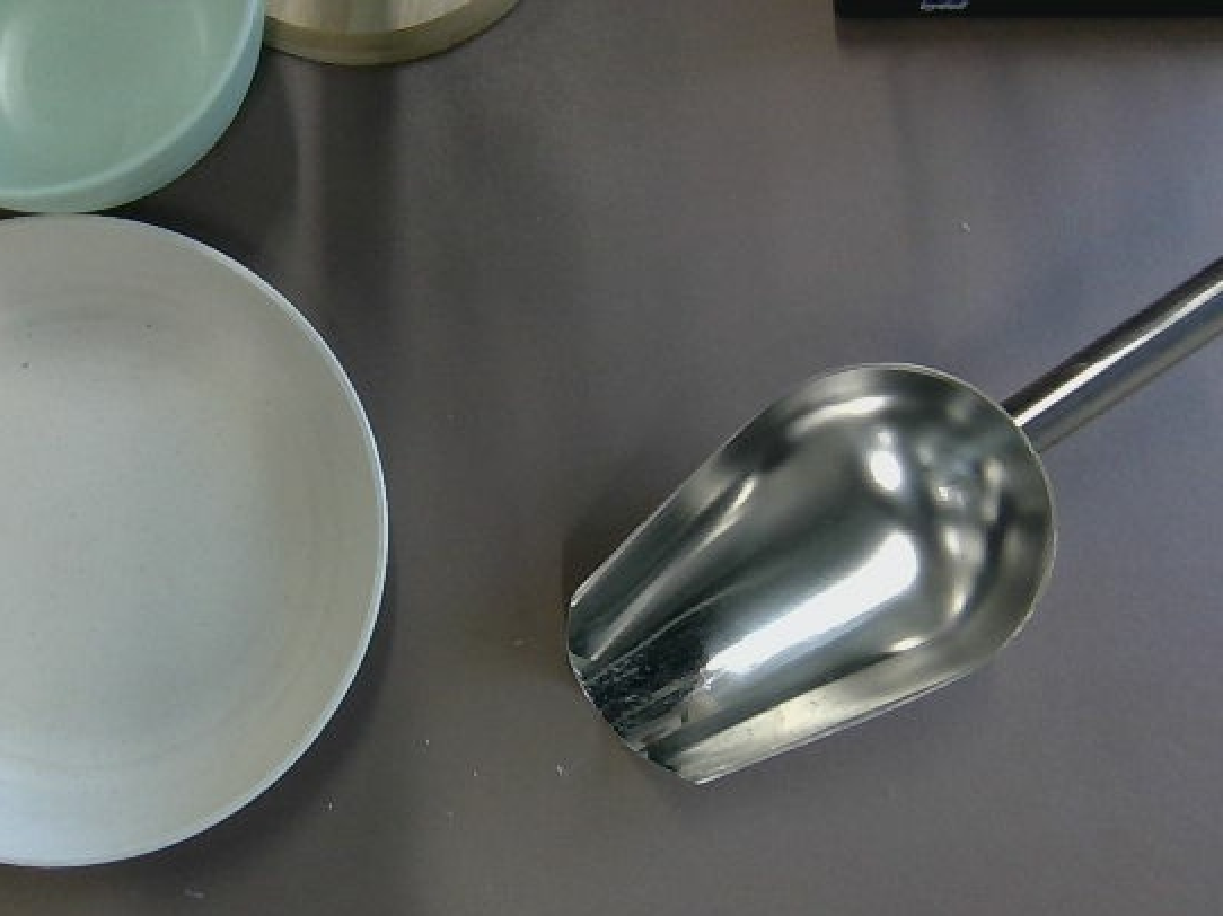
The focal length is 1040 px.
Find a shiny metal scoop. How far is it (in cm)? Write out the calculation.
Pixel: (815, 576)
Edge pixels: (857, 368), (980, 664)
Span in pixels = √((980 − 857)² + (664 − 368)²) = 321 px
Real span ≈ 9.7 cm
Depth = focal length × real span / span in pixels = 1040 × 9.7 / 321 = 31.4 cm
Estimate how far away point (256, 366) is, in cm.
34.5
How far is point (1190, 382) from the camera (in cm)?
35.0
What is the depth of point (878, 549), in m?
0.319
